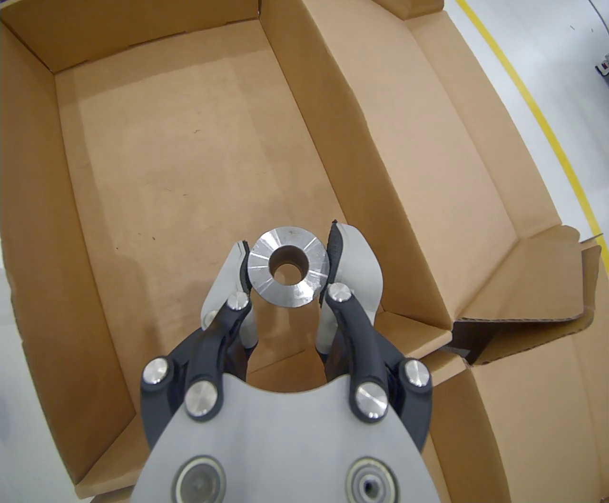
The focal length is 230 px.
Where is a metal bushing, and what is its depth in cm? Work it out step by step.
Location: (285, 292)
Edges: (288, 226), (288, 307)
Size in pixels = 307 - 226 = 81 px
Physical size: about 3.9 cm
Distance = focal length * physical size / size in pixels = 230 * 3.9 / 81 = 11.1 cm
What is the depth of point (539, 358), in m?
0.16
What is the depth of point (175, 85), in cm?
19.6
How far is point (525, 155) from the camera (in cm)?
24.7
